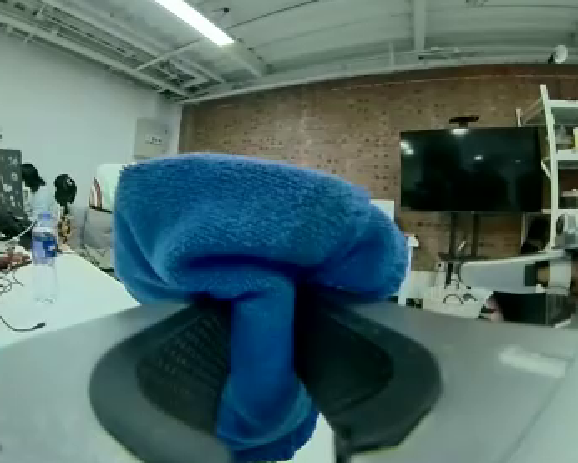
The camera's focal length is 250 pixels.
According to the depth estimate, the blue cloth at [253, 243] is 7 centimetres from the camera.
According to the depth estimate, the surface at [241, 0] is 169 centimetres from the camera.
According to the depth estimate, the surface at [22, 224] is 69 centimetres from the camera.
